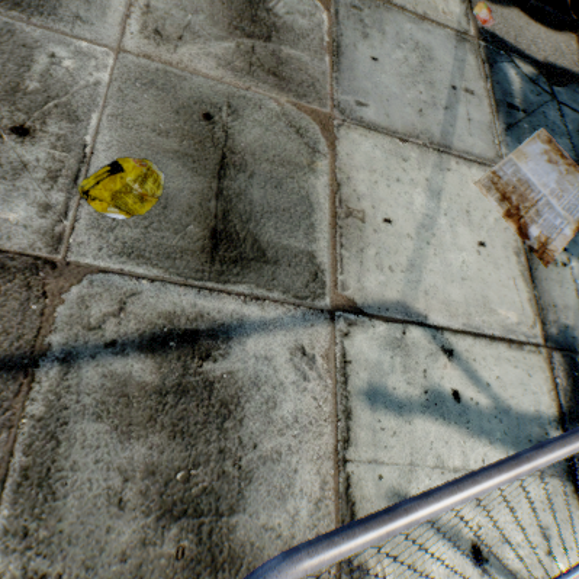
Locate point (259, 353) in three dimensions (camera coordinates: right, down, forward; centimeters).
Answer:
(-22, 42, 319)

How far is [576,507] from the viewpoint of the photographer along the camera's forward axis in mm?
3859

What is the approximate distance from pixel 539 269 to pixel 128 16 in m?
4.41

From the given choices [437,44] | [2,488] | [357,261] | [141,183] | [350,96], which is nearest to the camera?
[2,488]

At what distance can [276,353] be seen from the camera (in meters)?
3.25

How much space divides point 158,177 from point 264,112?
1.20 m

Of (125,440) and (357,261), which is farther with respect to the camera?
(357,261)

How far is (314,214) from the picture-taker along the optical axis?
3.77 meters

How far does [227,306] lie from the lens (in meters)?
3.20

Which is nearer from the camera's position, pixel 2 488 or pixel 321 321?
pixel 2 488

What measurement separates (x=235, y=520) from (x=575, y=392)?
10.4 feet

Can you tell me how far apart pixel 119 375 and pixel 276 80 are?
2901 mm

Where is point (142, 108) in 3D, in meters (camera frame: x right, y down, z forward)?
(-1.15, -1.42, 3.43)

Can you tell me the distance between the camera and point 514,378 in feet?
13.3

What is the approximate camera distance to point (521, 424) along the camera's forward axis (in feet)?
12.8

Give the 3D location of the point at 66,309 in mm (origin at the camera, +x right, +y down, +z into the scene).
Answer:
(-1366, 115, 2768)

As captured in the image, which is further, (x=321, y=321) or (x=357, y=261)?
(x=357, y=261)

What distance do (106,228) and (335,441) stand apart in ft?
6.86

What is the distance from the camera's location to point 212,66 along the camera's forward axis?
3848 mm

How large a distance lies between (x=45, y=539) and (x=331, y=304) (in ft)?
7.38

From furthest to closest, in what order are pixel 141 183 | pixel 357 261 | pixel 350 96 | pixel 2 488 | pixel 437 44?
pixel 437 44, pixel 350 96, pixel 357 261, pixel 141 183, pixel 2 488

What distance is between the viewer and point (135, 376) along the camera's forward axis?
282 cm

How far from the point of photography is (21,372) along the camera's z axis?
257 centimetres
